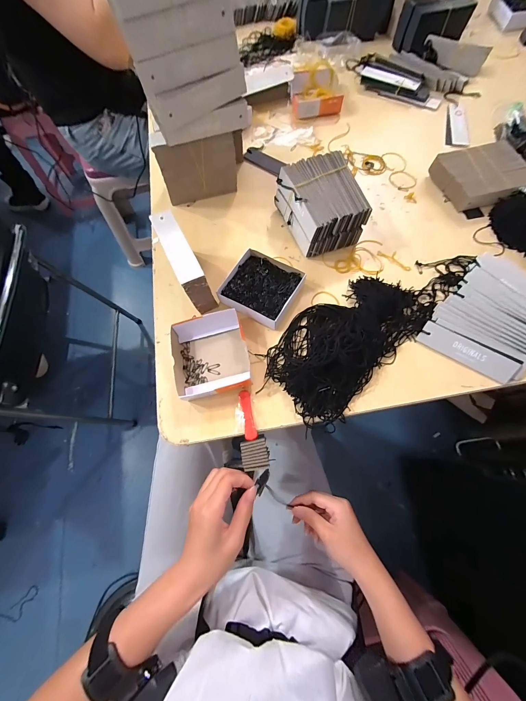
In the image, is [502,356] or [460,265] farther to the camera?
[460,265]

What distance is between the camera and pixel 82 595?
2.997ft

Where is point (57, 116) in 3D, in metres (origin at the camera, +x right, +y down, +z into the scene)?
(-0.599, -0.683, 0.784)

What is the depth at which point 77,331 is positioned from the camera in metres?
1.212

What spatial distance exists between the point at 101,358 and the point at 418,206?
123.9 cm

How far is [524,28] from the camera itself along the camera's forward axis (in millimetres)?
653

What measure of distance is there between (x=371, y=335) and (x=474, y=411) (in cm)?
86.7

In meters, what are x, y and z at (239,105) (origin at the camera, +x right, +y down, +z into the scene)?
(-0.034, -0.356, 0.392)

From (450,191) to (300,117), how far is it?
344 mm

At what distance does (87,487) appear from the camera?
1.021 m

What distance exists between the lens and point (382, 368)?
0.382 metres

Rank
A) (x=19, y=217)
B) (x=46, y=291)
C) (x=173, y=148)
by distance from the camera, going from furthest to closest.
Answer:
(x=19, y=217) → (x=46, y=291) → (x=173, y=148)

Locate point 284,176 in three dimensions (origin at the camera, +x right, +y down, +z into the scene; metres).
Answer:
(0.033, -0.275, 0.426)

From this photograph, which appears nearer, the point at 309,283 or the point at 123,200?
the point at 309,283

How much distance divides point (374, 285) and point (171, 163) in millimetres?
378

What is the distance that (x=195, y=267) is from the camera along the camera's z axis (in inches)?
13.41

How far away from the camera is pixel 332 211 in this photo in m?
0.396

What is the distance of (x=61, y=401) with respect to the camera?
3.547 feet

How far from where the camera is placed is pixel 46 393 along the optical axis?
1.067 metres

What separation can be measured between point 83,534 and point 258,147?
4.361ft

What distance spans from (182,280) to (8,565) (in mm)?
1341

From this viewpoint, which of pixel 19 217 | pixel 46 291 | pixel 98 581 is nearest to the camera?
pixel 46 291
